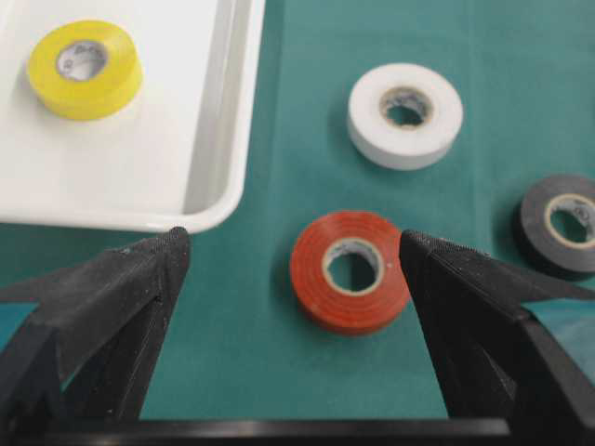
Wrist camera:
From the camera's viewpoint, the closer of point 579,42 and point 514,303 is point 514,303.
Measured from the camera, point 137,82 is 418mm away.
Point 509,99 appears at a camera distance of 428mm.
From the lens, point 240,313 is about 357mm away.
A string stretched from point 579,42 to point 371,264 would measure 254mm.
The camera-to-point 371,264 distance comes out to 368mm.
